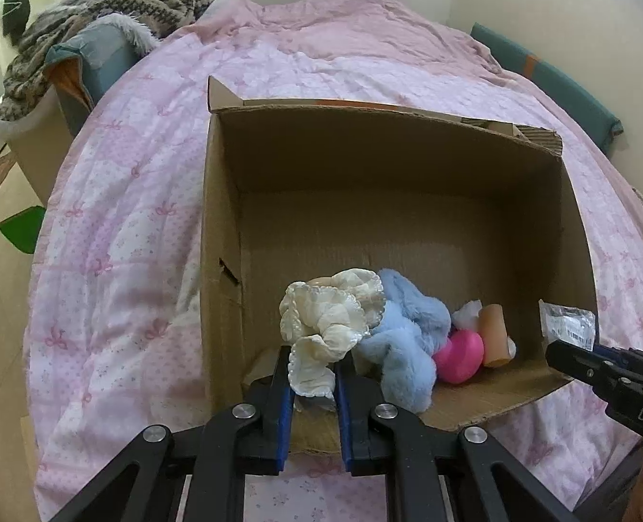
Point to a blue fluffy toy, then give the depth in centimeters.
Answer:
(408,339), 15.2 centimeters

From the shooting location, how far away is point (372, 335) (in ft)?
0.53

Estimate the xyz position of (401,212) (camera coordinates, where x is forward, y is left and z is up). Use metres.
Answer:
(0.261, -0.073, 0.045)

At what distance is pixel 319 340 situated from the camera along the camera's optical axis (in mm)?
99

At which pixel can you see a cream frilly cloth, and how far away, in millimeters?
(329,328), 102 millimeters

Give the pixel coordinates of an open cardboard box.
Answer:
[223,218]

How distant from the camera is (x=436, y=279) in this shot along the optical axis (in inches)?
9.80

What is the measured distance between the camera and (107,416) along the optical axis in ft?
0.52

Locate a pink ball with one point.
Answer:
(460,352)

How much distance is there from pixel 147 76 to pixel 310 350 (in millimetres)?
491

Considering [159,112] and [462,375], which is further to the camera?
[159,112]

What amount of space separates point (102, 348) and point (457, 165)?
34.1 centimetres

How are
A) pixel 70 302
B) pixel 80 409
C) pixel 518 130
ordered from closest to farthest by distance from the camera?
pixel 80 409 < pixel 70 302 < pixel 518 130

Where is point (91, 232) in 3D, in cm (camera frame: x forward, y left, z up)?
(23.3, 23.3, 3.3)

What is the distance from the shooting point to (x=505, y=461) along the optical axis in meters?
0.05

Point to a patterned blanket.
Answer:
[118,3]

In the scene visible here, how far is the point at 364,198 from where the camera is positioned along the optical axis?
259 mm

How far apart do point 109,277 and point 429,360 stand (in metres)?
0.27

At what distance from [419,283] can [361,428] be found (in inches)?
7.49

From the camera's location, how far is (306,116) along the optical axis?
162mm

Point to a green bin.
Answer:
(22, 234)

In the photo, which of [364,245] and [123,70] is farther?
[123,70]

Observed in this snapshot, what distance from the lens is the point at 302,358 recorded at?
3.88 inches
